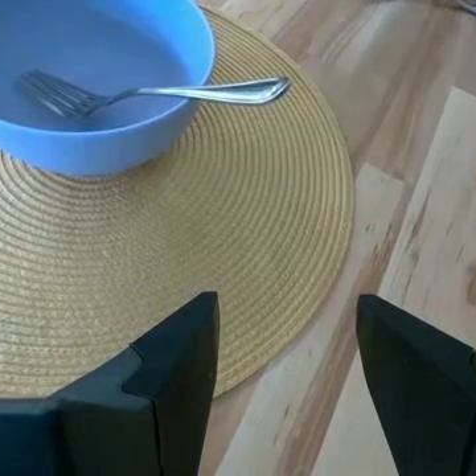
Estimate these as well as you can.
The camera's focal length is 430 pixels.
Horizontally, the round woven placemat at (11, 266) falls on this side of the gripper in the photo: left
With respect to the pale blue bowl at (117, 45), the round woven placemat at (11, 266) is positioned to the left in the frame.
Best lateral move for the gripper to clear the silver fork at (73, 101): right.
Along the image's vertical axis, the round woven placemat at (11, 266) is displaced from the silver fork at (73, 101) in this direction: down.
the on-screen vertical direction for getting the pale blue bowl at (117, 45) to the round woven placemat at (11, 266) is down
